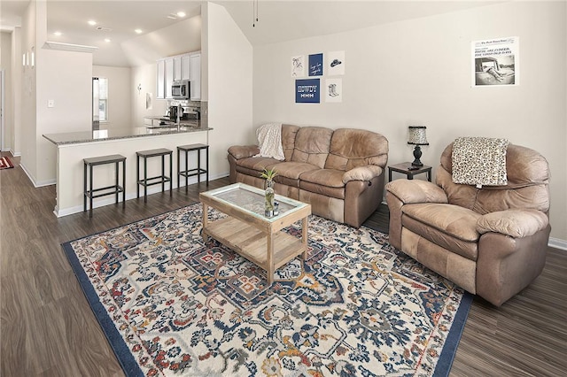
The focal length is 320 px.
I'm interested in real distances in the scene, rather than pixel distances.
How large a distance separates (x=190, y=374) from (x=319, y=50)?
467cm

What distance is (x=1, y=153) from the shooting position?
25.5ft

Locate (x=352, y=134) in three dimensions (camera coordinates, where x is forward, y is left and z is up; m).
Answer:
(4.54, -0.96, 0.76)

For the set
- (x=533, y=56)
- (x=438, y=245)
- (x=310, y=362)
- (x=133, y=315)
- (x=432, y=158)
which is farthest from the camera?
(x=432, y=158)

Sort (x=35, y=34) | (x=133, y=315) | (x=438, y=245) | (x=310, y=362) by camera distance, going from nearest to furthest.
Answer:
(x=310, y=362), (x=133, y=315), (x=438, y=245), (x=35, y=34)

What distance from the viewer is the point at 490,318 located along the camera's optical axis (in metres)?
2.21

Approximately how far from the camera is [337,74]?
4.87 m

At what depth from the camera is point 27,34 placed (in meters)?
5.56

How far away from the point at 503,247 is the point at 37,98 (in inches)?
249

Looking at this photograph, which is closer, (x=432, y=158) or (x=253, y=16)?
(x=432, y=158)

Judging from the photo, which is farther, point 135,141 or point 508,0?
point 135,141

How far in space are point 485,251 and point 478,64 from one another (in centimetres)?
236

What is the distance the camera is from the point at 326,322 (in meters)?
2.13

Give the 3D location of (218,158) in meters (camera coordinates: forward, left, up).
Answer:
(5.85, 1.17, 0.53)

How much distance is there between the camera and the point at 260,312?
2217 millimetres

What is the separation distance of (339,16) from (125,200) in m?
3.92

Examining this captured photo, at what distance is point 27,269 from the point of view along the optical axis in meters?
2.70

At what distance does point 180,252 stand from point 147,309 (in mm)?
860

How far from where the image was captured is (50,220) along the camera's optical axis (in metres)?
3.80

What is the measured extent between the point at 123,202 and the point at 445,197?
13.1 ft

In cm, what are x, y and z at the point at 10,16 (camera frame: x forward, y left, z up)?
(601, 506, 319)

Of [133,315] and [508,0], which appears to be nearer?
[133,315]

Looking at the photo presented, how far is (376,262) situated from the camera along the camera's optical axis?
9.70 feet
